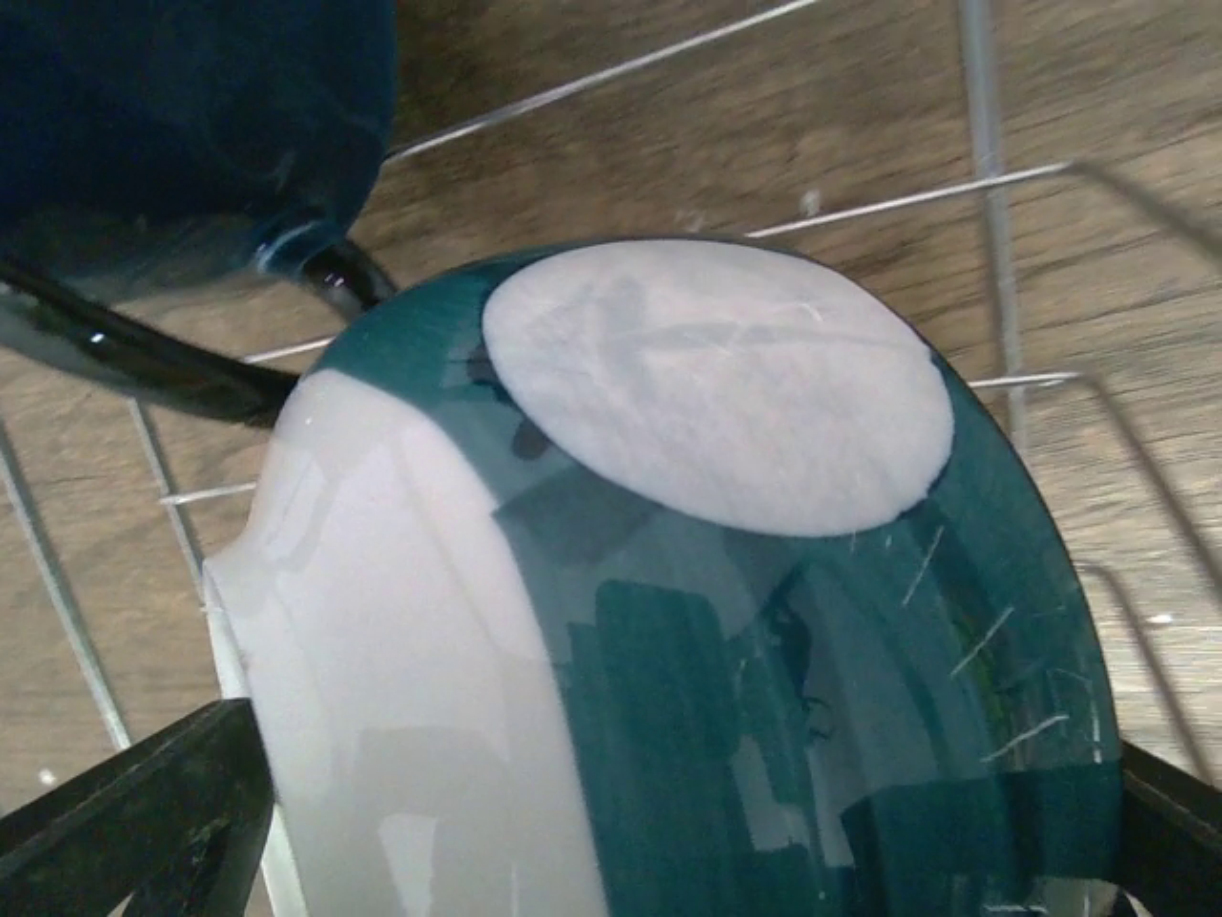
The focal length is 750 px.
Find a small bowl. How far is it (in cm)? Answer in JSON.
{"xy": [726, 574], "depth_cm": 6.4}
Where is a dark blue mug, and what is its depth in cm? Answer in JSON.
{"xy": [174, 134], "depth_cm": 10.0}
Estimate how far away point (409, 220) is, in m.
0.171
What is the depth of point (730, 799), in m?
0.060
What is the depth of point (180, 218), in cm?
11.0
